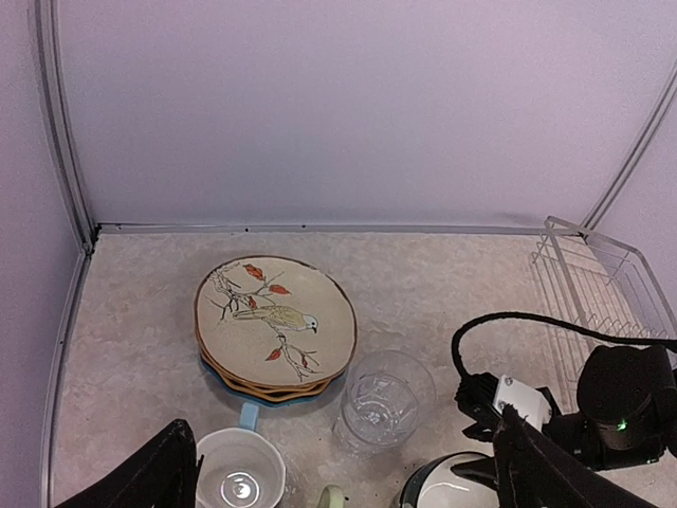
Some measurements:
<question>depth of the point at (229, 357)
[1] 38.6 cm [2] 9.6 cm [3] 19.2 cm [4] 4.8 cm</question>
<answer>1</answer>
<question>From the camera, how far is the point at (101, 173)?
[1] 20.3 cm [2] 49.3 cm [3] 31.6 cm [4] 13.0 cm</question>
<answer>2</answer>
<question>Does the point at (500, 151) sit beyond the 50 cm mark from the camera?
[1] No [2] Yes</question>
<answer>2</answer>
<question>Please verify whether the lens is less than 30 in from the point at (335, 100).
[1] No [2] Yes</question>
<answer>2</answer>
